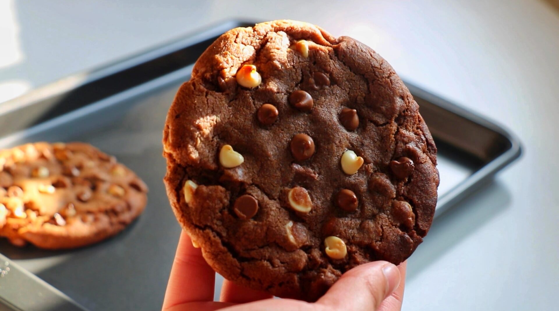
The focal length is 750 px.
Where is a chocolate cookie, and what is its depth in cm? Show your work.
Pixel: (297, 159)
Edge pixels: (194, 69), (409, 255)
Size in pixels = √((409 − 194)² + (255 − 69)²) = 284 px
True size ≈ 10.2 cm
Depth = focal length × true size / size in pixels = 750 × 10.2 / 284 = 26.9 cm
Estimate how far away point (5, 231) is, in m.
0.352
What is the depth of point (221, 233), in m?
0.259
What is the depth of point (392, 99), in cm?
28.4
